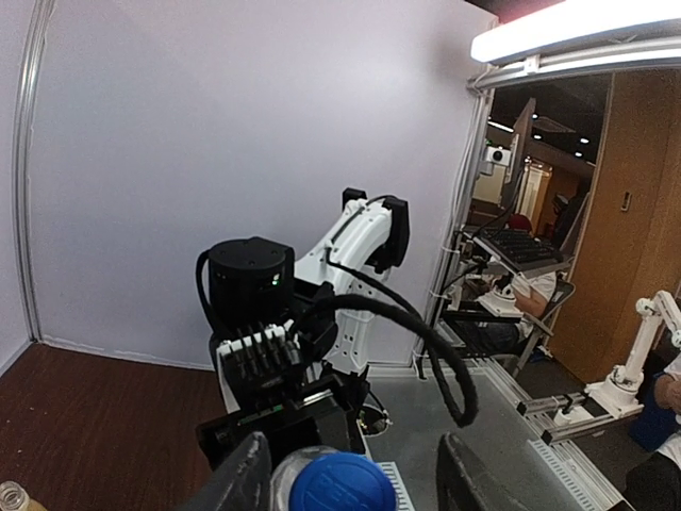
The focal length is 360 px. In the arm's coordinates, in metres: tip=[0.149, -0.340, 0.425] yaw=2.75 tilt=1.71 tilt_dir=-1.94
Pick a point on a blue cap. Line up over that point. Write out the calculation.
Blue cap: pixel (342, 479)
Going straight down, the gripper lands at: (353, 452)
Offset right in the picture ≈ -0.003 m
Offset up in the picture ≈ -0.010 m
Picture right, in the arm's axes = (cos(yaw), sin(yaw)) = (cos(2.75), sin(2.75)) = (-0.924, 0.382)
Picture up, in the arm's axes = (-sin(yaw), cos(yaw)) = (-0.382, -0.924)
Move = offset right * picture right + offset up * picture up = -0.003 * (-0.924, 0.382) + (-0.010) * (-0.382, -0.924) = (0.007, 0.008) m
Target = tip + move = (0.149, -0.340) + (0.007, 0.008) = (0.156, -0.332) m
Length of the move = sqrt(0.007^2 + 0.008^2) = 0.011 m
Lined up already (within 0.02 m)? 0.011 < 0.02, so yes
